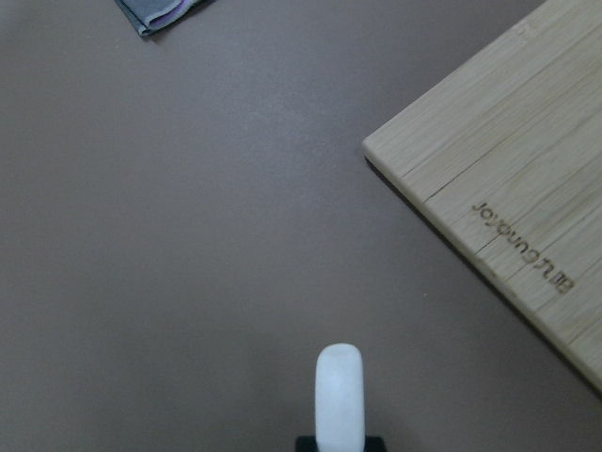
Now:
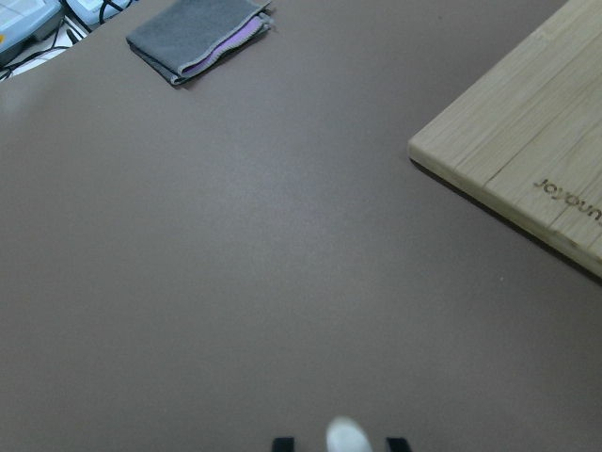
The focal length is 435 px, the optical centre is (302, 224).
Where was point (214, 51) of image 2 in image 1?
[186, 0]
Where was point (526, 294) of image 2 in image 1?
[443, 313]
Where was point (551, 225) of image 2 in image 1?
[477, 253]
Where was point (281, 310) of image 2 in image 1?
[222, 299]
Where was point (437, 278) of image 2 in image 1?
[367, 286]
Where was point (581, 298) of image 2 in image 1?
[492, 324]
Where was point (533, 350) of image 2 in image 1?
[437, 367]
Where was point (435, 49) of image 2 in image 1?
[414, 26]
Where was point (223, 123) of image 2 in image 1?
[188, 89]
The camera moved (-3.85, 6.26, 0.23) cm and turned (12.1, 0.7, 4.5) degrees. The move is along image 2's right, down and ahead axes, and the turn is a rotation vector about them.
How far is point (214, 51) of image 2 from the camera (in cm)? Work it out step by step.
Same point in image 1: (186, 0)
Lens distortion: small
Without the rotation = (186, 0) rotated by (-12.1, -0.7, -4.5) degrees = (177, 115)
Shift in y = 115 - 51 = 64 px
Pixels from centre = 115 - 224 = -109 px
Depth = (focal length × move down - pixels from centre × move ahead) / shift = (435 × 6.26 - (-109) × 0.23) / 64 = (2723.1 - (-25.07)) / 64 = 2748.17 / 64 = 42.9 cm
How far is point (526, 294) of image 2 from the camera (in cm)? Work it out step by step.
Same point in image 1: (443, 313)
Lens distortion: small
Without the rotation = (443, 313) rotated by (-12.1, -0.7, -4.5) degrees = (457, 402)
Shift in y = 402 - 294 = 108 px
Pixels from centre = 402 - 224 = 178 px
Depth = (focal length × move down - pixels from centre × move ahead) / shift = (435 × 6.26 - 178 × 0.23) / 108 = (2723.1 - 40.94) / 108 = 2682.16 / 108 = 24.8 cm
